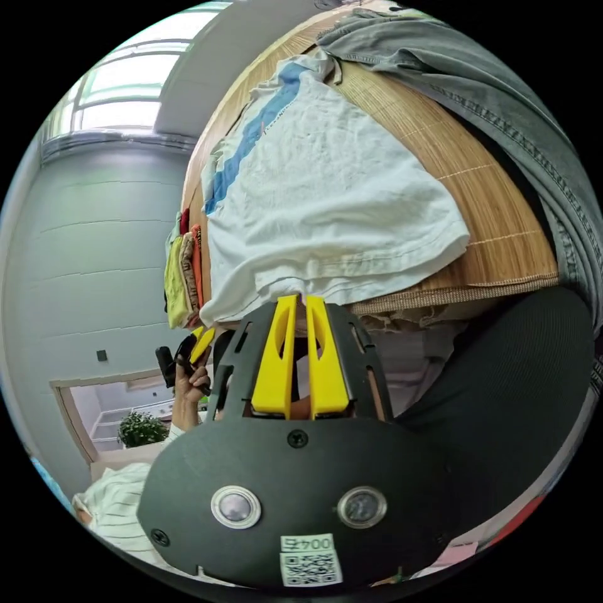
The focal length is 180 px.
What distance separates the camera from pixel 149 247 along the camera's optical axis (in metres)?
1.329

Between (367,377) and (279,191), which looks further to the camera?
(279,191)

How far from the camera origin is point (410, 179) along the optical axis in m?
0.124

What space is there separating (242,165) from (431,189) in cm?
45.1

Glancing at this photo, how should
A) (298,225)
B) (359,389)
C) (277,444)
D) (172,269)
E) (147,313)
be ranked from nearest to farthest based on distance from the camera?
(277,444) < (359,389) < (298,225) < (172,269) < (147,313)

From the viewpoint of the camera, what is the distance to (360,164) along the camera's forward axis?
15.7 centimetres

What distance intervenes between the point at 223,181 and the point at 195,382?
1.892 feet

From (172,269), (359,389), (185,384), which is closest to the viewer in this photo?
(359,389)

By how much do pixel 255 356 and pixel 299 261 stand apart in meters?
0.170

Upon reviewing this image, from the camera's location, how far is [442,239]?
0.113 m

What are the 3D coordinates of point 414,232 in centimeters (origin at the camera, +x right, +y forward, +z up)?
(10.1, 13.2, 6.5)

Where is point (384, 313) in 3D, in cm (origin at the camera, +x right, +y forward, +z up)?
(9.2, 18.6, -1.0)

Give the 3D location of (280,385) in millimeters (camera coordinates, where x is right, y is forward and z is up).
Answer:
(-9, 66, -32)

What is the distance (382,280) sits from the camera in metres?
0.160

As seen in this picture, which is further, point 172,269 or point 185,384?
point 172,269

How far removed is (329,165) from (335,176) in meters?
0.024

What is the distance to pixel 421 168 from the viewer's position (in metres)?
0.115

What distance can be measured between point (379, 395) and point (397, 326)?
0.163 m

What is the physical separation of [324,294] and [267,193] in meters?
0.221

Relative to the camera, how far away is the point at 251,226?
317 mm

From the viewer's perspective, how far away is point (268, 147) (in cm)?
28.1

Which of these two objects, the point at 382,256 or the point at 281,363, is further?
the point at 382,256

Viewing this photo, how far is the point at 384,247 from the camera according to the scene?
0.155 metres
